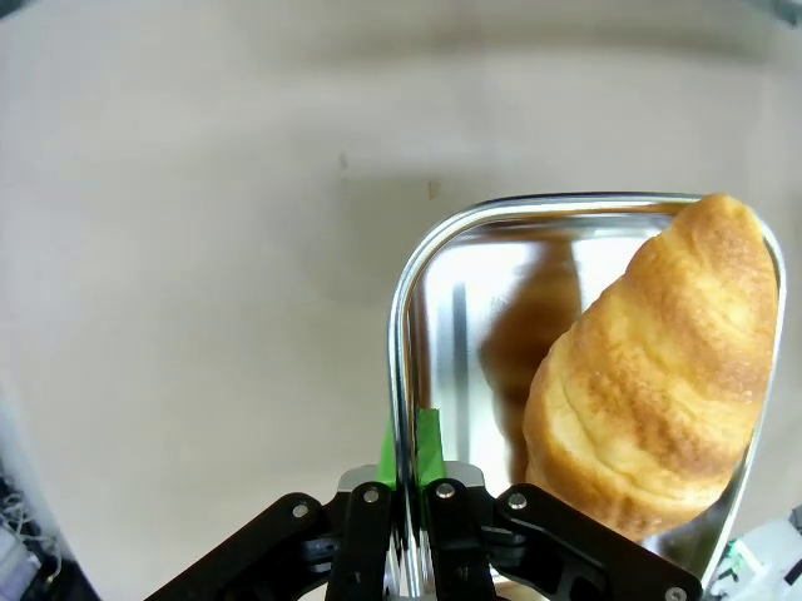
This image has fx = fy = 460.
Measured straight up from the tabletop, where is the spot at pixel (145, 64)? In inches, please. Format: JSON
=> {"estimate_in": 0.0}
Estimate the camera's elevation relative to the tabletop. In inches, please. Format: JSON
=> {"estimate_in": 11.3}
